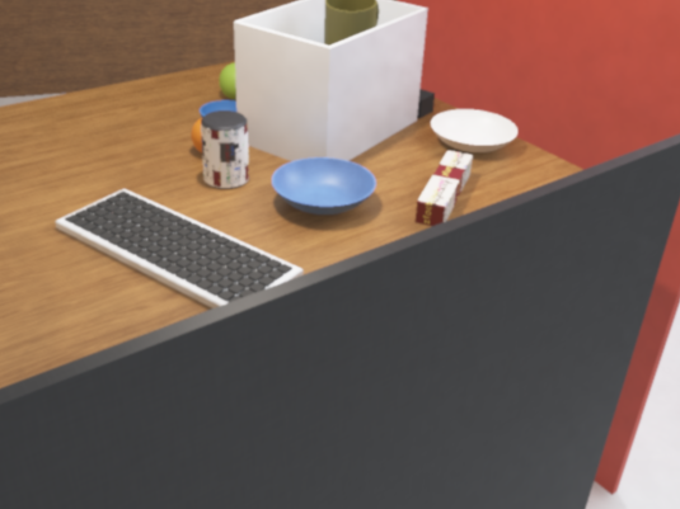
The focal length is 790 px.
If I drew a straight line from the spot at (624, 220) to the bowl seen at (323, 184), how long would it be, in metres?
0.47 m
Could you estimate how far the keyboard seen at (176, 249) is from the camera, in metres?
1.10 m
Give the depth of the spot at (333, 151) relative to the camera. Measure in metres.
1.34 m
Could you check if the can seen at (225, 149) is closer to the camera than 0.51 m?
no
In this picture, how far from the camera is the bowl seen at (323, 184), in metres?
1.30 m
